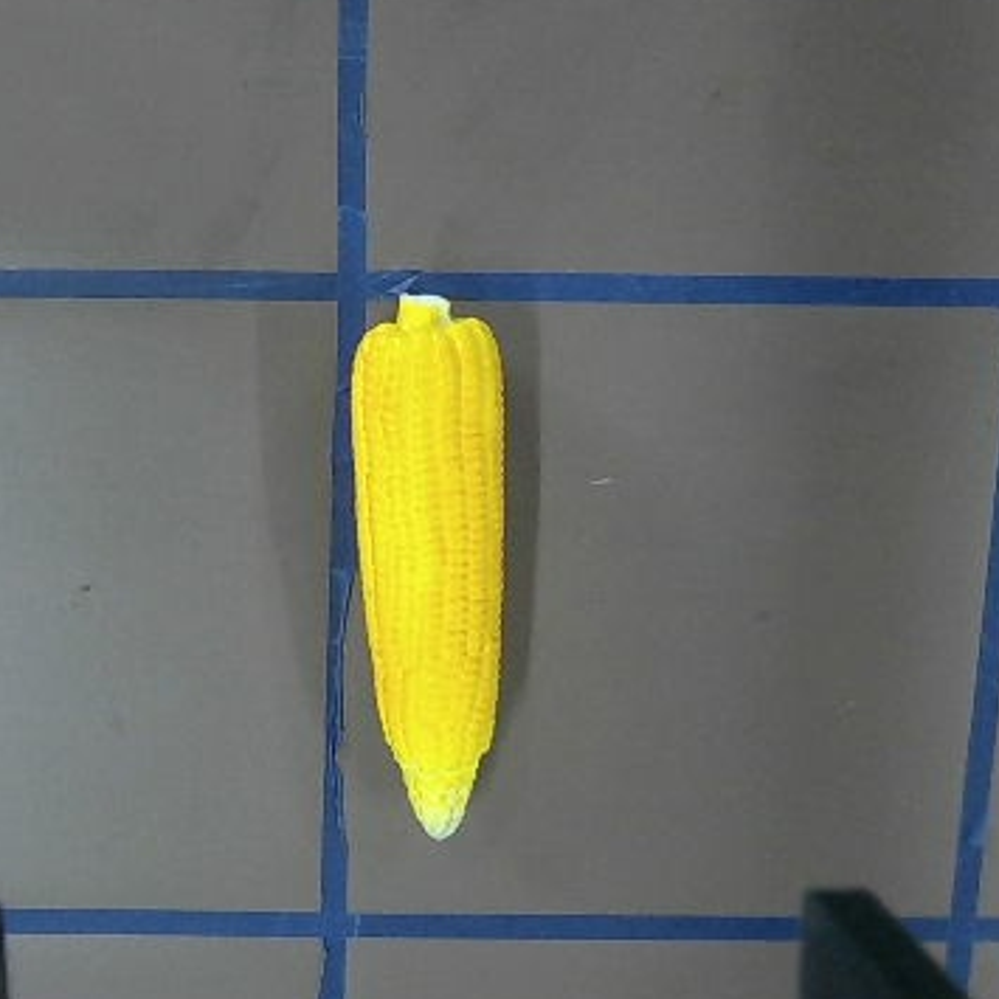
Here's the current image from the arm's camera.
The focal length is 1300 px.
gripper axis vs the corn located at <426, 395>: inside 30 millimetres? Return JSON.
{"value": false}

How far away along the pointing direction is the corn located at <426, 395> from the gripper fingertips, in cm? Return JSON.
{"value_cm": 25.9}

